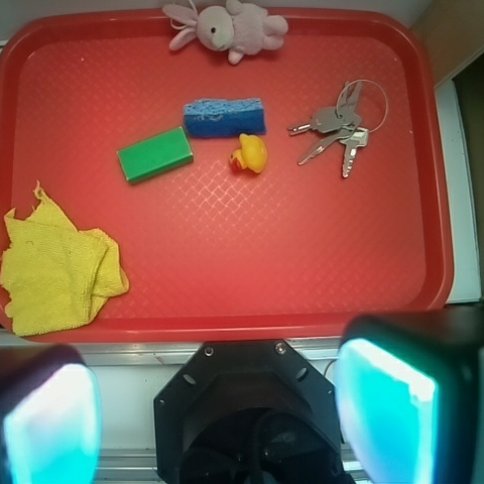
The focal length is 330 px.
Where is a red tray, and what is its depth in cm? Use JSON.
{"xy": [317, 273], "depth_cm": 28.7}
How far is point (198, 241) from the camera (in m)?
0.287
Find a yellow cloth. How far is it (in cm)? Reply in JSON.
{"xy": [55, 264], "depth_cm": 27.6}
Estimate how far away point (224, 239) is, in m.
0.288
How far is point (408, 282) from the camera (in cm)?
28.8
